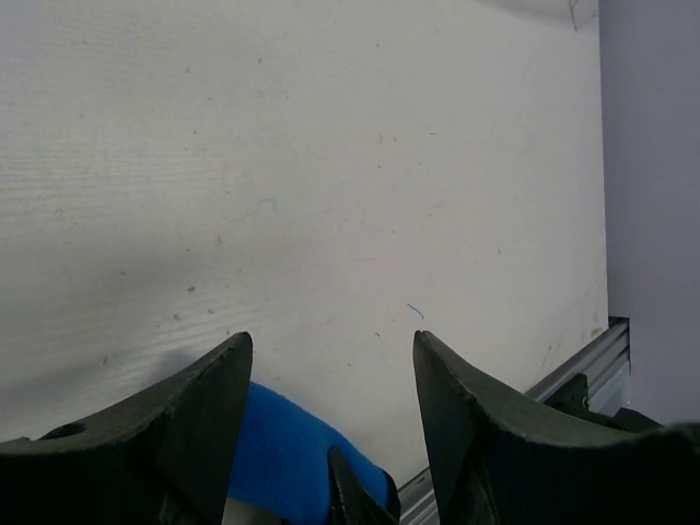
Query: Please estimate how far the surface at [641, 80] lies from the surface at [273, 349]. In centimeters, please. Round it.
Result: 66 centimeters
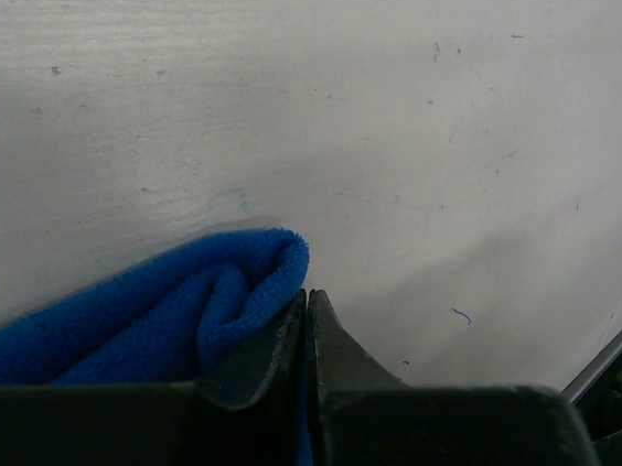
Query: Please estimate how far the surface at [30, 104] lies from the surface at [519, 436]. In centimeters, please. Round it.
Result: 11 centimeters
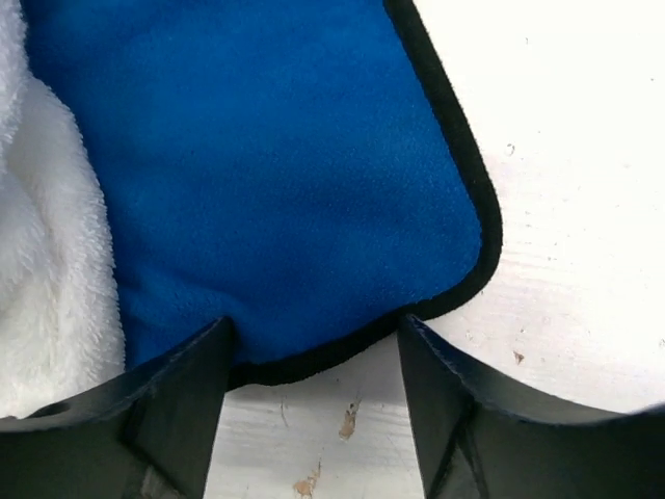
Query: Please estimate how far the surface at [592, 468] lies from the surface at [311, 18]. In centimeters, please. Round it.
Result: 14 centimeters
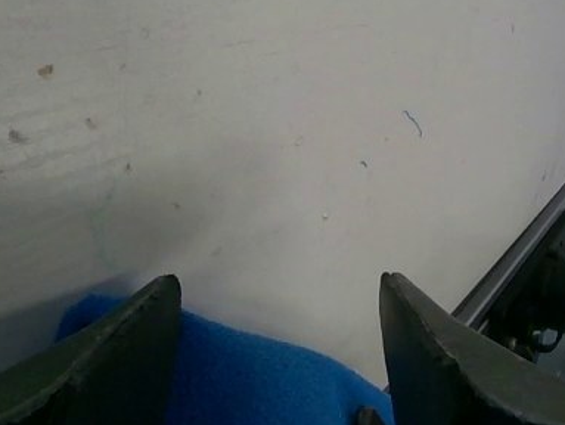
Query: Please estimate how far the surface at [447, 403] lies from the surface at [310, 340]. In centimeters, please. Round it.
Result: 15 centimeters
